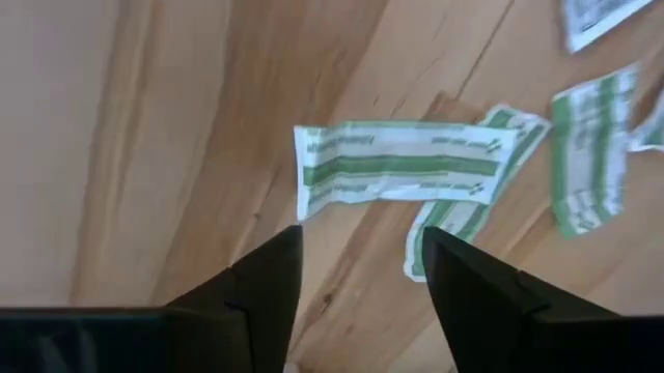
The off-center distance of the green-and-white strip at column 399, row 165 from the gripper centerline is 1.5 centimeters to the right.
Projected onto the approach axis, the distance from the fingertips to the green-and-white strip at column 399, row 165 comes to 3.1 centimeters.
